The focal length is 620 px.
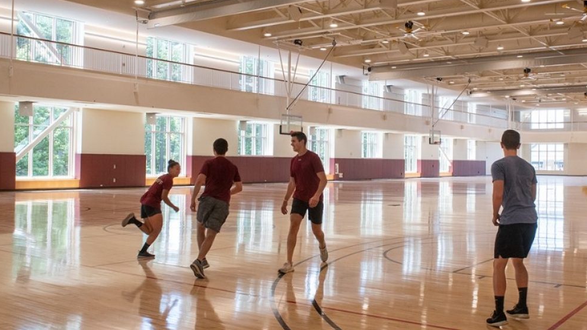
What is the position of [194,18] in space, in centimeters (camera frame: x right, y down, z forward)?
(-386, -572, 2456)

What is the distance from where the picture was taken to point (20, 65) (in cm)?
2406

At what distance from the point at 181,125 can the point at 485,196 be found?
682 inches

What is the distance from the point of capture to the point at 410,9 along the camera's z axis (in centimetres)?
2525

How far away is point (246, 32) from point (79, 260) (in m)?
22.4

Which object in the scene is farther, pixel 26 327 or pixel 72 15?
pixel 72 15

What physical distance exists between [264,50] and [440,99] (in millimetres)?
25352

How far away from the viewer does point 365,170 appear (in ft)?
153

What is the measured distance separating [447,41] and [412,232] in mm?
20545

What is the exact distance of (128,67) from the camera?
3046 centimetres

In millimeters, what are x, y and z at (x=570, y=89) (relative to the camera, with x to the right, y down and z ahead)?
(19662, -5389, 42908)

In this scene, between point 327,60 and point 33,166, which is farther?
point 327,60

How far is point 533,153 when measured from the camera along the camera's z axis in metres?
64.0

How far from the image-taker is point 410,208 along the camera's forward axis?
65.9 ft

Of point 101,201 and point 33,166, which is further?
point 33,166

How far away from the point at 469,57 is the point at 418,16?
1060cm

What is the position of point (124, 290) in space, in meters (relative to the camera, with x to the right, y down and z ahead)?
(-1.91, 1.43, 7.08)

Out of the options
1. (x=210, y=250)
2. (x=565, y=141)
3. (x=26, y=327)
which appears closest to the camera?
(x=26, y=327)

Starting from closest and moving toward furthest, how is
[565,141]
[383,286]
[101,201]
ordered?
[383,286]
[101,201]
[565,141]

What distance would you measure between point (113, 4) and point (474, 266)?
2039 centimetres

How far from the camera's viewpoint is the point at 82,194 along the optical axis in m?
25.7

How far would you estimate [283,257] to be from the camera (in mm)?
9605

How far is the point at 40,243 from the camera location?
35.9 ft
